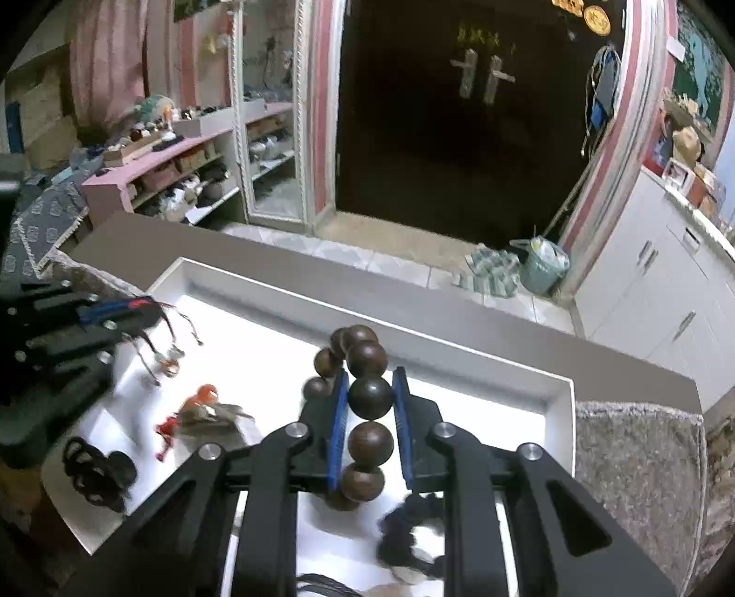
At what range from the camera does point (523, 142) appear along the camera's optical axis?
1.171m

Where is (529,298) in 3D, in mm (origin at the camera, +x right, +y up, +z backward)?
(884, 0, -1395)

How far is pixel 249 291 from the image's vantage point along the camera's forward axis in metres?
0.211

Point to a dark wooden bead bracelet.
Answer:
(369, 396)

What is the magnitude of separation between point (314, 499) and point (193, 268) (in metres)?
0.203

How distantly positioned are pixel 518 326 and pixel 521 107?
1414 mm

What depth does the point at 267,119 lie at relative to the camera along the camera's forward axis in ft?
5.119

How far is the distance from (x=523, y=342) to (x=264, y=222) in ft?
5.481

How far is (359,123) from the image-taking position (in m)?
1.395

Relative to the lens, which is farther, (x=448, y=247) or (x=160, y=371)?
(x=448, y=247)

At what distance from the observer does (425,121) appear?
4.224 feet

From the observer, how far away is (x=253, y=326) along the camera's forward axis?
0.708 feet

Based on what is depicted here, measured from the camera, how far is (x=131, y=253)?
27.3 cm

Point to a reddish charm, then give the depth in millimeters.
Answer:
[200,407], 126 millimeters

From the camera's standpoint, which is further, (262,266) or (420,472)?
(262,266)

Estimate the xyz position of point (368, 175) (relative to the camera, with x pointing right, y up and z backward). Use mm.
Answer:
(4, 738, -1609)

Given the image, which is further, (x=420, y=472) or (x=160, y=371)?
(x=160, y=371)

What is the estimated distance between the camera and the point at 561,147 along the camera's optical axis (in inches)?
43.03

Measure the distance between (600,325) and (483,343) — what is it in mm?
1261
